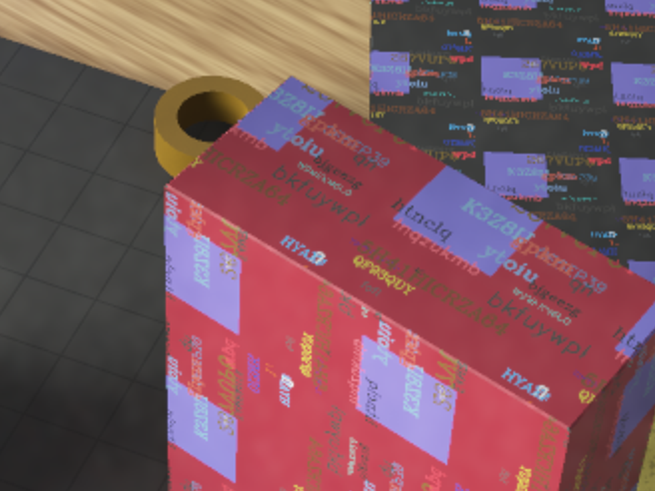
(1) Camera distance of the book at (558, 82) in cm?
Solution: About 108 centimetres
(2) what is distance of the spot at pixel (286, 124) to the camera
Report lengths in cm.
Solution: About 78 centimetres
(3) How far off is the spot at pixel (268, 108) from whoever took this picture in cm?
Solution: About 78 centimetres
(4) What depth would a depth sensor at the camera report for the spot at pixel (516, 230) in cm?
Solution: About 75 centimetres
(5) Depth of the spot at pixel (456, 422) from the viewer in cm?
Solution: About 73 centimetres
